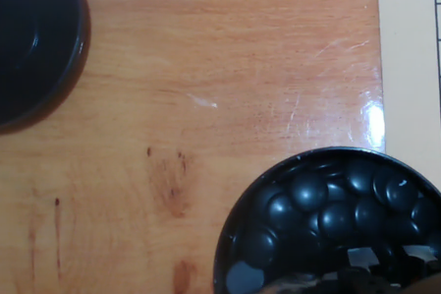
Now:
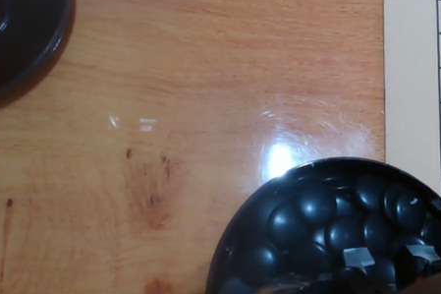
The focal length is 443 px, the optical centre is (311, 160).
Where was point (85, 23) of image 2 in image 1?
[100, 35]
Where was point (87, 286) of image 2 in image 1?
[126, 269]
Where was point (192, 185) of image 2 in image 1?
[206, 176]
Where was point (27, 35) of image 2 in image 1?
[51, 54]
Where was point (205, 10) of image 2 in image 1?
[204, 9]
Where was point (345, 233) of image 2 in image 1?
[338, 217]
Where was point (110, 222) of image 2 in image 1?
[139, 214]
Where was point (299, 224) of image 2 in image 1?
[294, 211]
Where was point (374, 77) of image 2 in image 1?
[371, 57]
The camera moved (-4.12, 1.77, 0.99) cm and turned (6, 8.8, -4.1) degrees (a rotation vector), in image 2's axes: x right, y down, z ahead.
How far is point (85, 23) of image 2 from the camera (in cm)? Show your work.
Same point in image 1: (100, 35)
Lens distortion: small
With the camera's turn undone = (100, 35) rotated by (-6, -8.8, 4.1) degrees = (25, 57)
Shift in x = 25 - 85 = -60 px
Pixels from centre = 25 - 311 = -286 px
Depth = (focal length × move right - pixels from centre × move ahead) / shift = (443 × (-4.12) - (-286) × 0.99) / (-60) = (-1825.16 - (-283.14)) / (-60) = -1542.02 / (-60) = 25.7 cm
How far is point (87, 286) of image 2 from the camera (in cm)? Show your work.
Same point in image 1: (126, 269)
Lens distortion: small
With the camera's turn undone = (126, 269) rotated by (-6, -8.8, 4.1) degrees = (22, 313)
Shift in x = 22 - 87 = -65 px
Pixels from centre = 22 - 311 = -289 px
Depth = (focal length × move right - pixels from centre × move ahead) / shift = (443 × (-4.12) - (-289) × 0.99) / (-65) = (-1825.16 - (-286.11)) / (-65) = -1539.05 / (-65) = 23.7 cm
